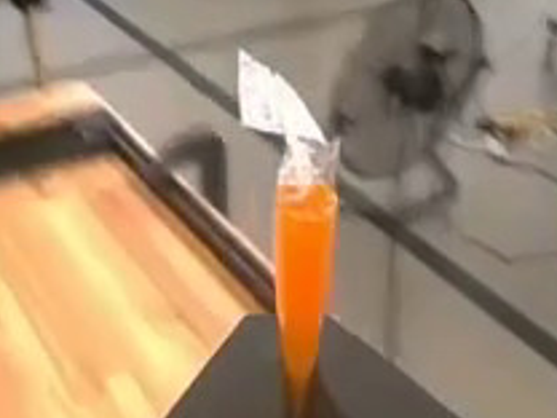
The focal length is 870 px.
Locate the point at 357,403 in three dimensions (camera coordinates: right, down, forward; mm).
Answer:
(7, 18, 80)

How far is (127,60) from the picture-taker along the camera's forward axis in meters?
3.232

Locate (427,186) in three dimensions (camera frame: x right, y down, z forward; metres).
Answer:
(0.420, -0.066, 2.554)

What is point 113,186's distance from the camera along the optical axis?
89.3cm

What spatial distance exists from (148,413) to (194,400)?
577 mm

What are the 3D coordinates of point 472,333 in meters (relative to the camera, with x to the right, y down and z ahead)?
(0.435, 0.284, 2.027)

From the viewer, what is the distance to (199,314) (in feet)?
2.396

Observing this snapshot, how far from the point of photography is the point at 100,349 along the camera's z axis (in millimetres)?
688

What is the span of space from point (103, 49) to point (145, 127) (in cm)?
66.7

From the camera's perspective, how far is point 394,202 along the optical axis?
8.091 ft

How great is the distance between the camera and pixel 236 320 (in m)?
0.726

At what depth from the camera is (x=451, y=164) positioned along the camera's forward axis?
266.2 centimetres

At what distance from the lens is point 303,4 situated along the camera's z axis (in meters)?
3.762

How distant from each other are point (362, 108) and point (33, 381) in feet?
5.650

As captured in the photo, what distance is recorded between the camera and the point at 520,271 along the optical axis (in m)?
2.232
